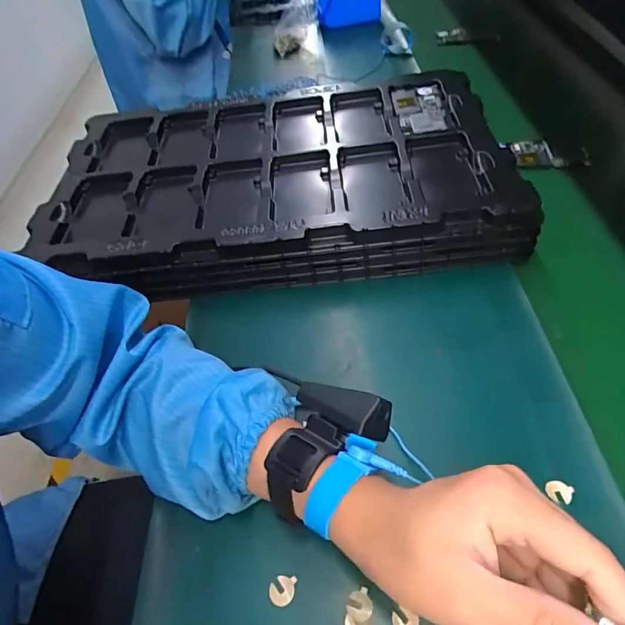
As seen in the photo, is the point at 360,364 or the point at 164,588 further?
the point at 360,364

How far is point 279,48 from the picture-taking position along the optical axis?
2.856 ft

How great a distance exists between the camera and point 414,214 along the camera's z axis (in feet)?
1.474

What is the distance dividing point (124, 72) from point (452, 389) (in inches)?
44.14

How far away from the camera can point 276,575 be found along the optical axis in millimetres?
314

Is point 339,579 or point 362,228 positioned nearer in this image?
point 339,579

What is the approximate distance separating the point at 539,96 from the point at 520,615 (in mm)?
758

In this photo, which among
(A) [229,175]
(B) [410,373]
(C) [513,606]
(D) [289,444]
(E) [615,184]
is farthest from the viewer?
(E) [615,184]

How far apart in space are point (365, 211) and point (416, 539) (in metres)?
0.327

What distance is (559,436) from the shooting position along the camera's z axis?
35.3 cm

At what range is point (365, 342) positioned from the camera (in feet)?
1.455

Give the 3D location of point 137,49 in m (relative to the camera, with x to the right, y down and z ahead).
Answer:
(-0.404, -0.608, 1.013)

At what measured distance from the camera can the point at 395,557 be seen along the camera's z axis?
0.741 feet

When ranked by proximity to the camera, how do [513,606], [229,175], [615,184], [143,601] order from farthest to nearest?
[615,184], [229,175], [143,601], [513,606]

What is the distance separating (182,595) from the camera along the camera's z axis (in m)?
0.317

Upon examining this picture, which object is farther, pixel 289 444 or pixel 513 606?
pixel 289 444

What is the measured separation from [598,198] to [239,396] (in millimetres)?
664

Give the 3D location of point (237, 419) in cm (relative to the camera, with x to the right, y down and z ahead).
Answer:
(-5.3, 7.5, 30.8)

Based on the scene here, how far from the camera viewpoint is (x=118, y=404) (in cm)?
33.9

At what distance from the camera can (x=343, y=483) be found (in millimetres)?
274

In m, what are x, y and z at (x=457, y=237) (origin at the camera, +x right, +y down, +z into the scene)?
(0.148, -0.077, 0.449)

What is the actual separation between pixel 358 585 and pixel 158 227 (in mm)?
403

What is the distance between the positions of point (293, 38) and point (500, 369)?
0.802 meters
